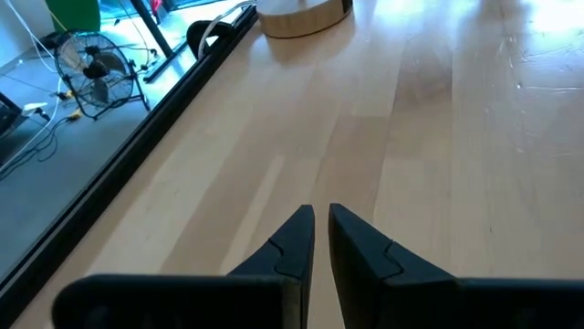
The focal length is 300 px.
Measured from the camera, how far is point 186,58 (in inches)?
120.25

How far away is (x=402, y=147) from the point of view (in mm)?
232

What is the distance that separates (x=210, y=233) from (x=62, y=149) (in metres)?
3.084

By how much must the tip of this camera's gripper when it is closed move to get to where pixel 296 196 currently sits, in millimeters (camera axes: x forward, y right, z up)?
(120, -9, -3)

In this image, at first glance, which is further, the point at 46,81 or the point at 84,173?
the point at 46,81

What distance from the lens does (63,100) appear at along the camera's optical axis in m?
3.311

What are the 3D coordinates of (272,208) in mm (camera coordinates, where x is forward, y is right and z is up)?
(228, -17, -32)

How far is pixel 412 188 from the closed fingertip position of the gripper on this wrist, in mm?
121

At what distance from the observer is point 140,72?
297.8 cm

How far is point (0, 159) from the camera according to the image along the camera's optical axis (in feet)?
8.983

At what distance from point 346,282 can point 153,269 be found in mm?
189

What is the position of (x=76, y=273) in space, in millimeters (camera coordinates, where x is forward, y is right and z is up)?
(238, -178, -86)

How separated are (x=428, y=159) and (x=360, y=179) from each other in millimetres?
52

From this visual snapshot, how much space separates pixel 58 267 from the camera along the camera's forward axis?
0.813ft

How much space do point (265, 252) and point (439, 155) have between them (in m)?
0.190

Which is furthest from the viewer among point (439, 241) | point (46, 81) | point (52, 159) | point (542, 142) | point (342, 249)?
point (46, 81)

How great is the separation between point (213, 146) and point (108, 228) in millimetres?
119

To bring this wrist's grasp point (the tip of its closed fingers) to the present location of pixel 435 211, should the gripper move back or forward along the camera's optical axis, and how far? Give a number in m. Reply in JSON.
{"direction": "forward", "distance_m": 0.081}

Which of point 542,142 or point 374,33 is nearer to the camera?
point 542,142

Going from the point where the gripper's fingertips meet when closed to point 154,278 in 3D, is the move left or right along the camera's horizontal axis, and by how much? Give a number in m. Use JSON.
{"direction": "left", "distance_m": 0.027}

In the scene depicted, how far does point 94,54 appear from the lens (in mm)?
2498

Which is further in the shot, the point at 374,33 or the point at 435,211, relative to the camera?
the point at 374,33

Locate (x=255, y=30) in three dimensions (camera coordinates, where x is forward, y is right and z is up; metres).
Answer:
(0.470, -0.064, 0.218)

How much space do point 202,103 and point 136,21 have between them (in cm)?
391.0

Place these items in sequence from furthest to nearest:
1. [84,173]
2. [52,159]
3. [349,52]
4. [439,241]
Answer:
[52,159], [84,173], [349,52], [439,241]

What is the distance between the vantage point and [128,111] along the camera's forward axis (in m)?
2.715

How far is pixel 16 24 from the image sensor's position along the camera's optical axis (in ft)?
12.660
